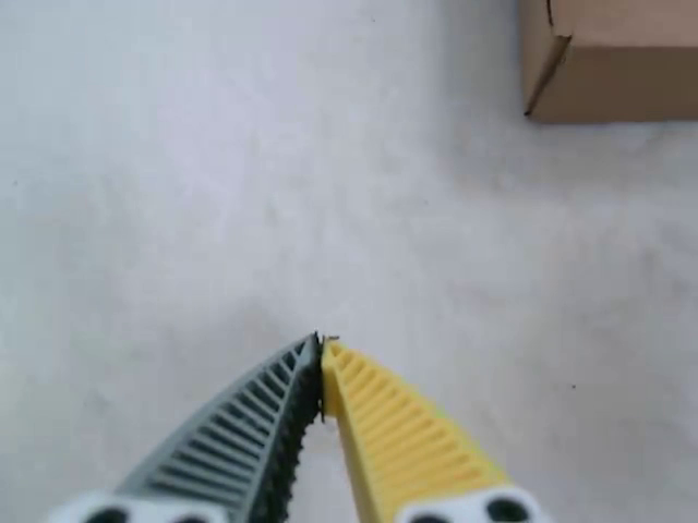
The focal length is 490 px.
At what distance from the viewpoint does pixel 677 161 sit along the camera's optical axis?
166mm

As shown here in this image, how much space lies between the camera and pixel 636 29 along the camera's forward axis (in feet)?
0.426

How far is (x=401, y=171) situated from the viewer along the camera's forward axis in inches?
6.90

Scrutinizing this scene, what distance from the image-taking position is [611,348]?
0.503 feet

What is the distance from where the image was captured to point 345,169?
17.8cm

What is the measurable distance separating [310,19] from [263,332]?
125 mm

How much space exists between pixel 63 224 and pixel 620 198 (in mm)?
196

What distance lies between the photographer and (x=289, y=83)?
0.189m

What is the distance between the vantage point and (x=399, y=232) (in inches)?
6.67

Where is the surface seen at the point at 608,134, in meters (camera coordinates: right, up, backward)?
(0.089, 0.044, -0.171)

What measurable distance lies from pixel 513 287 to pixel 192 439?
111 mm

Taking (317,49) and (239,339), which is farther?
(317,49)

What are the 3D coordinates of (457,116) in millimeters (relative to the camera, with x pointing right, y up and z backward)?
(39, 53, -179)

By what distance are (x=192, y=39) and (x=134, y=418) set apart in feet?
0.477

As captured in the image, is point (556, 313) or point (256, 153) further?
point (256, 153)

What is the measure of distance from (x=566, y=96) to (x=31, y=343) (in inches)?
7.70

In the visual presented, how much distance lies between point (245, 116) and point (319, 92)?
1.15 inches

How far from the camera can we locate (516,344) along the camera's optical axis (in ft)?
0.513

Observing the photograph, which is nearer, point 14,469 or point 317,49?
point 14,469

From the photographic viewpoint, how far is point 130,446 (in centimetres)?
15.9

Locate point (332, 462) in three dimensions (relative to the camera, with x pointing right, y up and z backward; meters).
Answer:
(-0.006, -0.062, -0.152)
